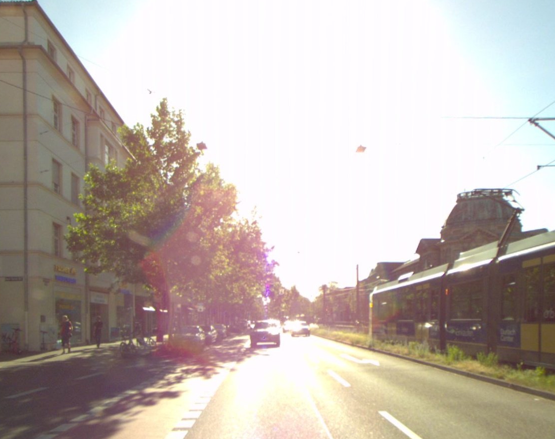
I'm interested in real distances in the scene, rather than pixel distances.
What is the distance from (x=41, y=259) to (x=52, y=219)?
2.67 m

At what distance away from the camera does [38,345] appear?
843 inches

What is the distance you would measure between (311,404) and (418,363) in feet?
23.1

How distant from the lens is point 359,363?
15551 millimetres

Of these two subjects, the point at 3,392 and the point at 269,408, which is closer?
the point at 269,408

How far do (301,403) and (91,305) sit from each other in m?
23.4

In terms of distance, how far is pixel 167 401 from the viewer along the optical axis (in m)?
8.98

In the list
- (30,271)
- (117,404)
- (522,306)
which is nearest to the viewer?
(117,404)

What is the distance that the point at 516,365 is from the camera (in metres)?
10.6

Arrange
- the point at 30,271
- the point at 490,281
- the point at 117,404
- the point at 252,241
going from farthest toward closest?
the point at 252,241, the point at 30,271, the point at 490,281, the point at 117,404

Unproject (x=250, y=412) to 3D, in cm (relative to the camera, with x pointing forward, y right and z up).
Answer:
(768, -50, -348)

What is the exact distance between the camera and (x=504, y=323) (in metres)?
11.3

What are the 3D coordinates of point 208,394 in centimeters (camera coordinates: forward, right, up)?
(968, -158, -396)

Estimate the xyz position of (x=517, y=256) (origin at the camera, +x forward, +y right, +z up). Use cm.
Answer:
(1171, 607, -101)

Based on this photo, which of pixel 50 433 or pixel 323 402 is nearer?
pixel 50 433

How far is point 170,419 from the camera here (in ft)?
23.5

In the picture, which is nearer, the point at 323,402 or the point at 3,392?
the point at 323,402

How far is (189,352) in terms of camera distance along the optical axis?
21.2m

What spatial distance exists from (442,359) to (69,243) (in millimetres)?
17376

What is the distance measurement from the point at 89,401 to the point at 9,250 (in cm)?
1754

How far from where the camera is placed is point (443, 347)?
15.0 m

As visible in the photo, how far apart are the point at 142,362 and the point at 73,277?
32.7 ft

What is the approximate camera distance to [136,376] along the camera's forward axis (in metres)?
13.3
